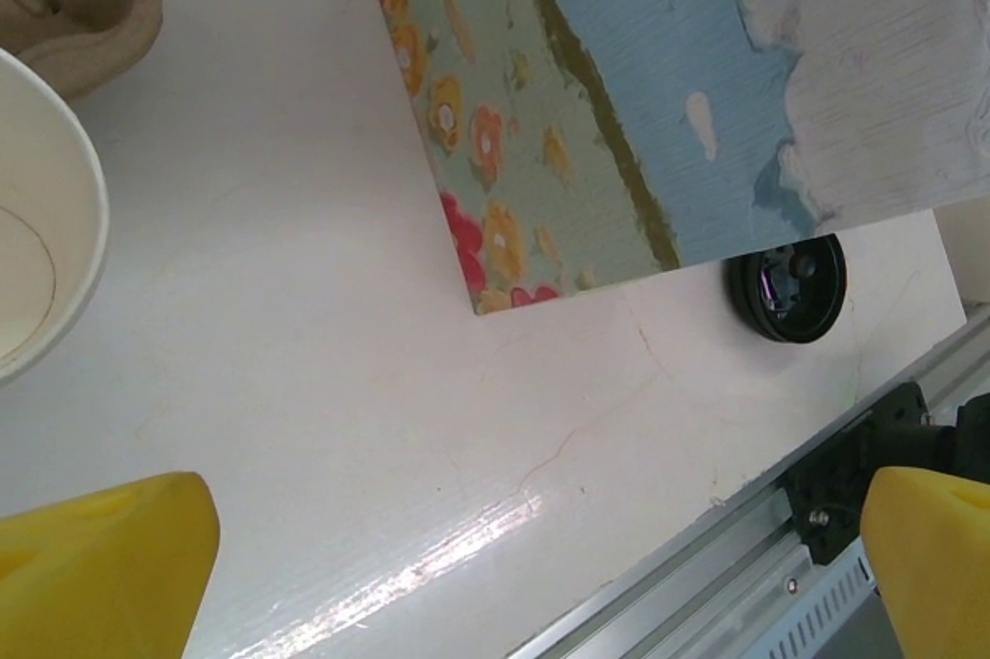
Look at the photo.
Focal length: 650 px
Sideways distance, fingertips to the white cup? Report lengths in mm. left by 133
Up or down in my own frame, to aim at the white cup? up
